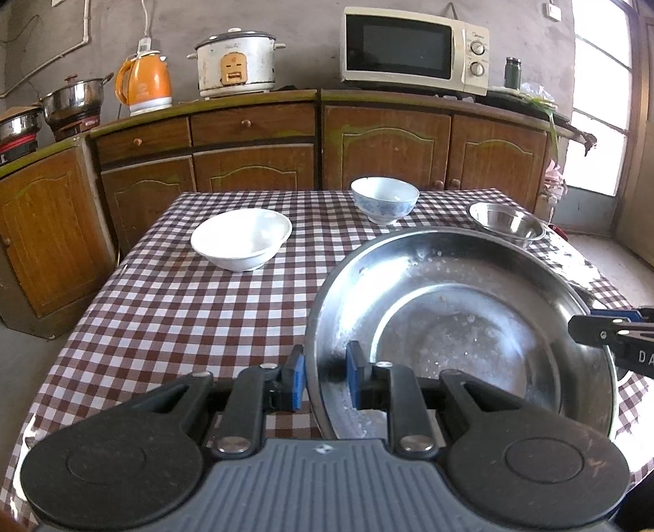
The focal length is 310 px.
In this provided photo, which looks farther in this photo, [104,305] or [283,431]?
[104,305]

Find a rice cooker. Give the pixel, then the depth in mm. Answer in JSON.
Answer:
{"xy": [236, 63], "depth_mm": 785}

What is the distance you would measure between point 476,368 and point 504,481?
0.140m

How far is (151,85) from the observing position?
800 millimetres

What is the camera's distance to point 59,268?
2.632 feet

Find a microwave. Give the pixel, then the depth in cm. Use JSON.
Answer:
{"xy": [416, 48], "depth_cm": 73.9}

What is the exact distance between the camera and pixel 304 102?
77.6 centimetres

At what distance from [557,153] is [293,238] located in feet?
2.965

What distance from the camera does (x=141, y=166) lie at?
2.724 feet

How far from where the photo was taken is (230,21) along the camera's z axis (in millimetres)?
977

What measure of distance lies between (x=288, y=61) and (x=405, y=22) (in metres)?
0.569

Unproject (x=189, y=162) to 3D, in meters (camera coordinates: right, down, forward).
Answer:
(-0.414, -0.316, 0.843)

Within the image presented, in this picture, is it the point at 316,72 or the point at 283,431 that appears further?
the point at 316,72

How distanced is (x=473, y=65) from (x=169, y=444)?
1.077 m

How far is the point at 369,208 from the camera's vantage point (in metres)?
0.543

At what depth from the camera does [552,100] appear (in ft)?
3.278

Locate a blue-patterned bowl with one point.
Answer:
[384,198]

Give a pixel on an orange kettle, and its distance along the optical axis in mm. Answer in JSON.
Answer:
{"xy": [144, 84], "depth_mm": 787}

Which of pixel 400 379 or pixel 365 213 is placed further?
pixel 365 213

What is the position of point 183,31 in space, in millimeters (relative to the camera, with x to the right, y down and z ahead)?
(-627, -1042, 974)

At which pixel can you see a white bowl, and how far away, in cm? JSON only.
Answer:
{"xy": [242, 238], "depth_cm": 49.2}

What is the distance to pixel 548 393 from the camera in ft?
0.493

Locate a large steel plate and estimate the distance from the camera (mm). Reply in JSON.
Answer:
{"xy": [461, 330], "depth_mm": 187}
